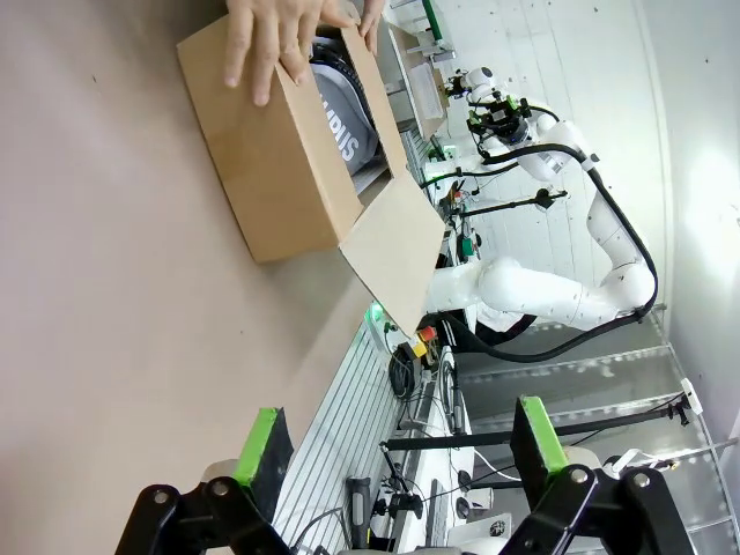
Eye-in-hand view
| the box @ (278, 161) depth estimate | 37.4 cm |
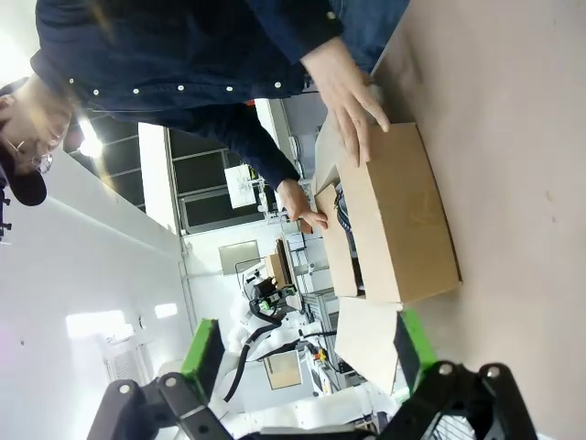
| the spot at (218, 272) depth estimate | 525.3 cm |
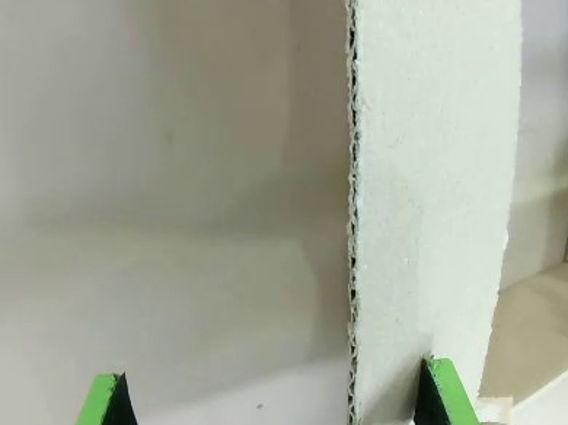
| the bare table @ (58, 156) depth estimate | 21.4 cm |
